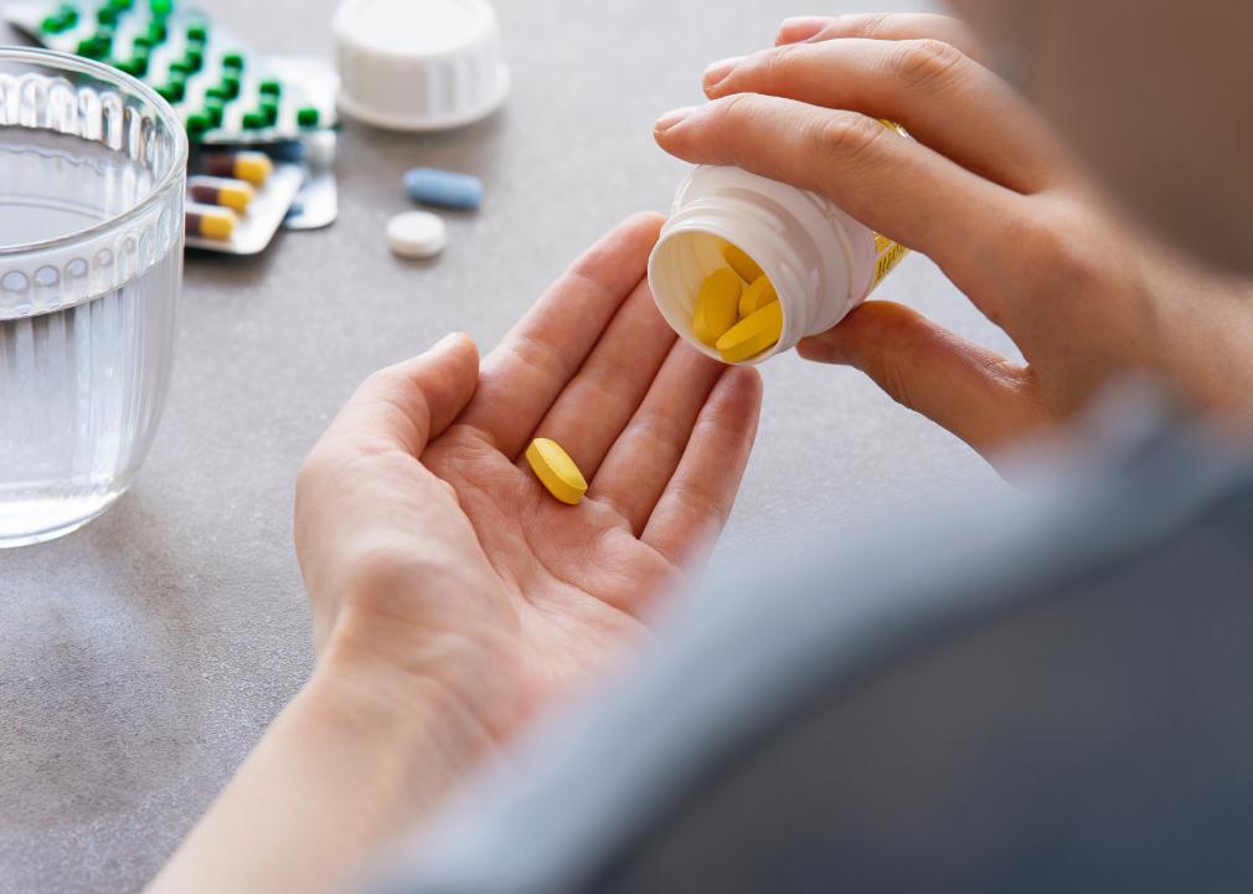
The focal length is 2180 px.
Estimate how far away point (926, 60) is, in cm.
48.2
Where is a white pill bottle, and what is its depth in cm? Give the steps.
Position in the image: (778, 246)
Edge pixels: (660, 236), (891, 268)
Size in the image = sqrt((891 - 660)^2 + (268 - 236)^2) = 233 px
Actual size: about 5.2 cm
Depth = focal length * actual size / size in the image = 2180 * 5.2 / 233 = 48.7 cm
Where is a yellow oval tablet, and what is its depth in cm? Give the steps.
Position in the image: (717, 304)
Edge pixels: (704, 342), (730, 268)
Size in the image = sqrt((730 - 704)^2 + (342 - 268)^2) = 78 px
Actual size: about 1.8 cm
Depth = focal length * actual size / size in the image = 2180 * 1.8 / 78 = 50.3 cm
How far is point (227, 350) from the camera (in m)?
0.579
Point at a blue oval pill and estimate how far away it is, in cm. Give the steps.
Position in the image: (444, 188)
Edge pixels: (405, 180), (481, 196)
Size in the image = sqrt((481 - 405)^2 + (196 - 180)^2) = 78 px
Actual size: about 2.3 cm
Depth = focal length * actual size / size in the image = 2180 * 2.3 / 78 = 64.3 cm
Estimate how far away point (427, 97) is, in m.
0.656
